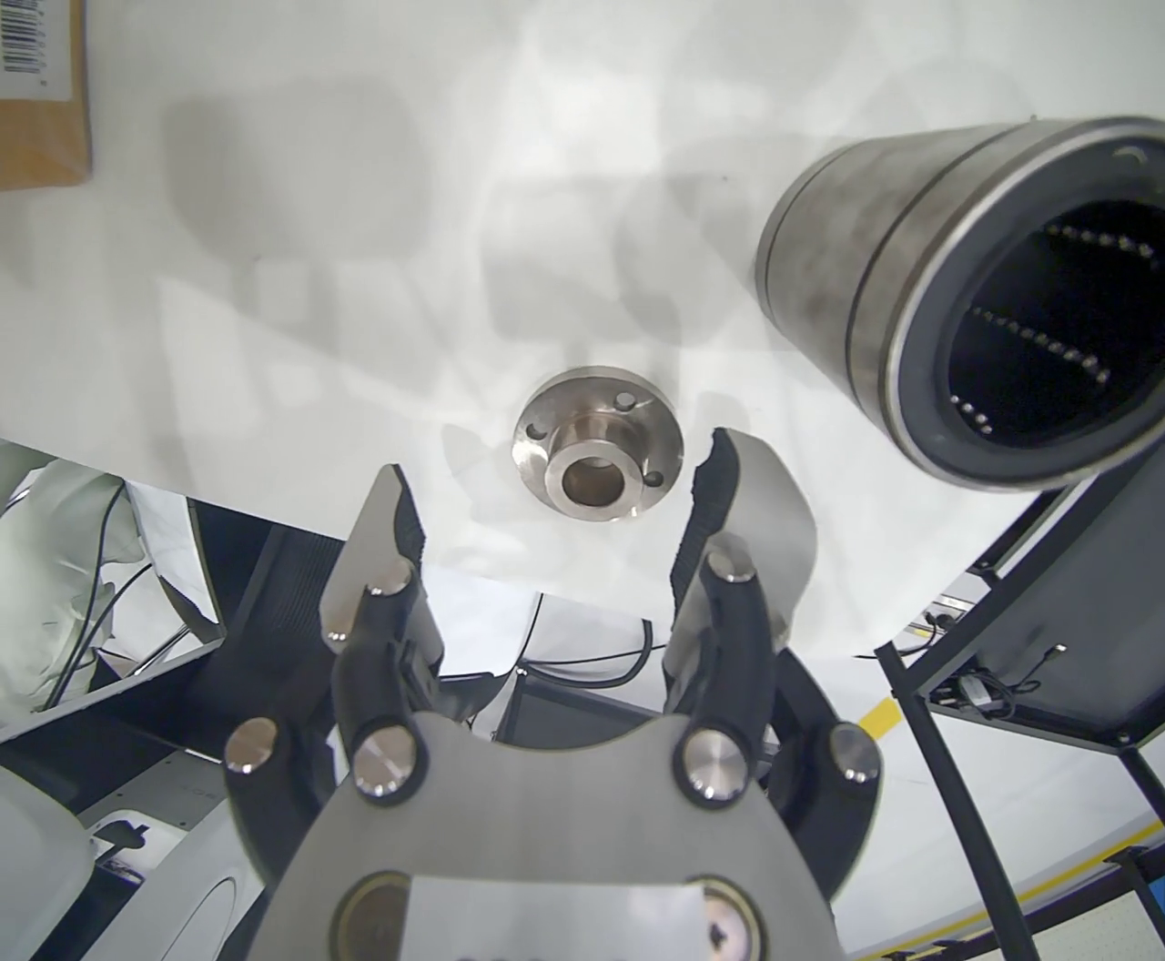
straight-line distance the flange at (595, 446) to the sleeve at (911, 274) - 0.083 m
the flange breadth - 0.054 m
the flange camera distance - 0.124 m
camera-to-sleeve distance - 0.050 m
